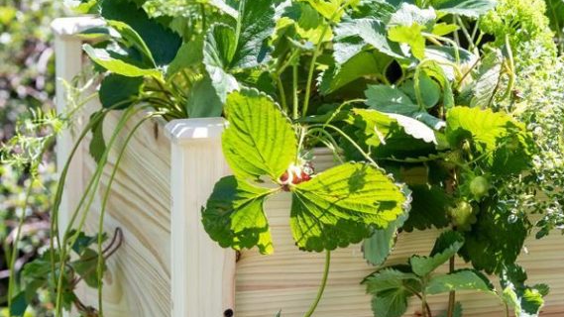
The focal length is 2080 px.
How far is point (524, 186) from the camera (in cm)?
170.7
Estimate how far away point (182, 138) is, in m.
1.67
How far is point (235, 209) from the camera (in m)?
1.63
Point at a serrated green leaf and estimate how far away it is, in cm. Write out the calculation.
Pixel: (344, 206)
Edge pixels: (291, 224), (399, 187)
Size in the image = √((399 - 291)² + (224 - 187)²) = 114 px
True size ≈ 8.9 cm
Distance from the camera = focal length · true size / size in the image = 2080 · 8.9 / 114 = 162.4 cm
